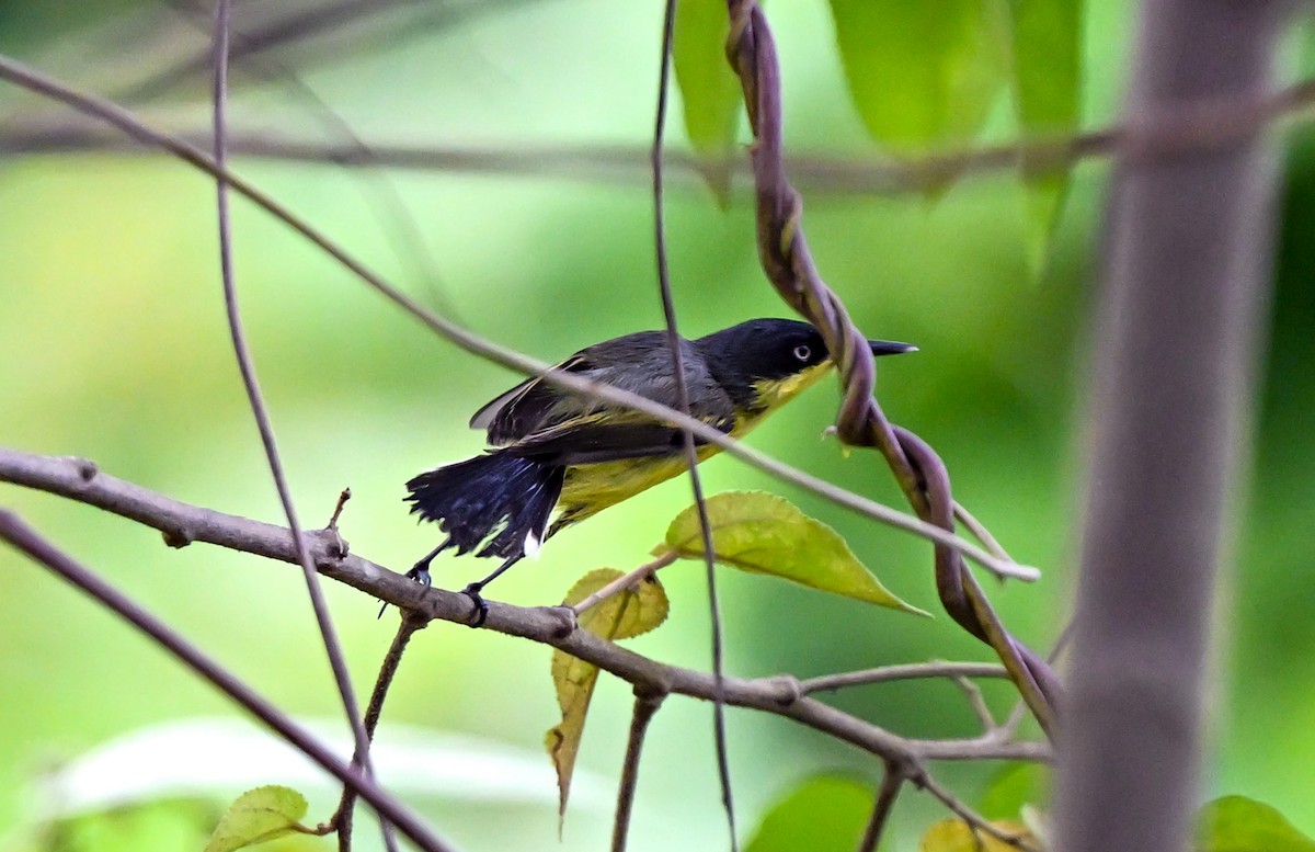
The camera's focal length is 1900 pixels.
Of the bird at x=606, y=436 and the green leaf at x=776, y=545, the one nearer the lens is the green leaf.
At its longest, the green leaf at x=776, y=545 measures roughly 4 cm.
The physical length of the bird at x=606, y=436 comes to roughly 10 cm.
